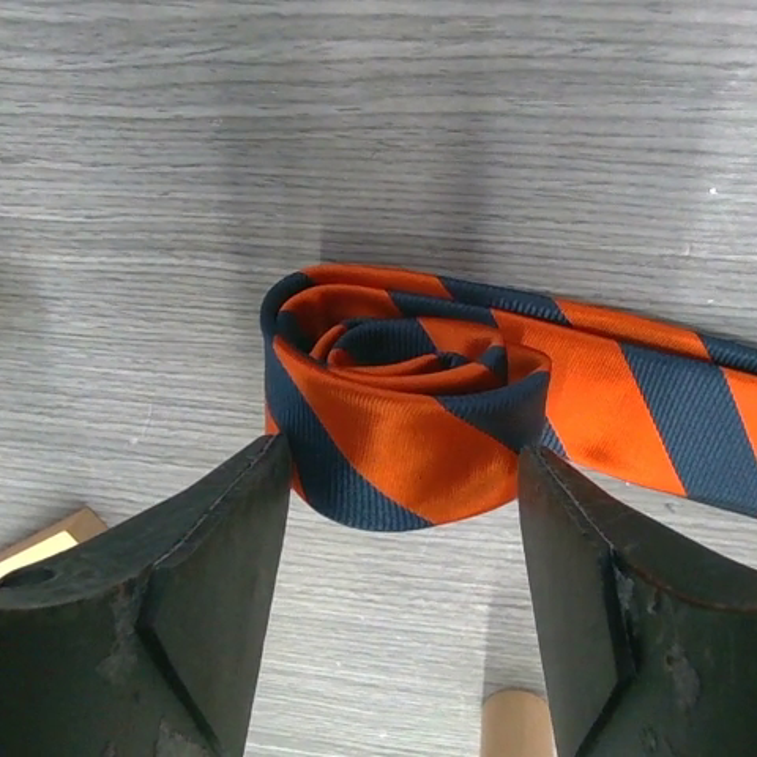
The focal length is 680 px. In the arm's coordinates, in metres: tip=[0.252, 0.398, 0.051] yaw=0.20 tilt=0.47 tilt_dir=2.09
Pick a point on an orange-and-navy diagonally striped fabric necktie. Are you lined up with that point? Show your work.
Orange-and-navy diagonally striped fabric necktie: at (436, 371)
Going straight down, the gripper lands at: (399, 457)
Error right in the picture ≈ 0.007 m
Error up in the picture ≈ 0.017 m
Picture right, in the arm's axes = (cos(yaw), sin(yaw)) = (cos(0.20), sin(0.20)) = (0.980, 0.199)
Picture up, in the arm's axes = (-sin(yaw), cos(yaw)) = (-0.199, 0.980)
Move = error right × picture right + error up × picture up = 0.007 × (0.980, 0.199) + 0.017 × (-0.199, 0.980) = (0.003, 0.018) m
Goal = tip + move = (0.252, 0.398) + (0.003, 0.018) = (0.255, 0.416) m
Length of the move = √(0.003² + 0.018²) = 0.018 m
Lined up (within 0.02 m)? 0.018 < 0.02, so yes
